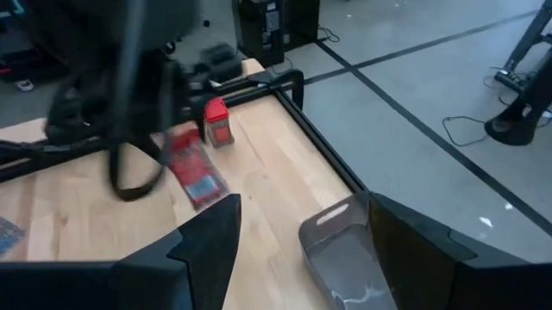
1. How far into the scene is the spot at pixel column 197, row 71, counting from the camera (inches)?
That's 10.4 inches.
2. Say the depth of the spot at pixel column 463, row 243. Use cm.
6.5 centimetres.
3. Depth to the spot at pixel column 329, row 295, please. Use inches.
The camera is 14.7 inches from the spot at pixel column 329, row 295.
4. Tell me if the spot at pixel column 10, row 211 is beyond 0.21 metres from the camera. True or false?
true
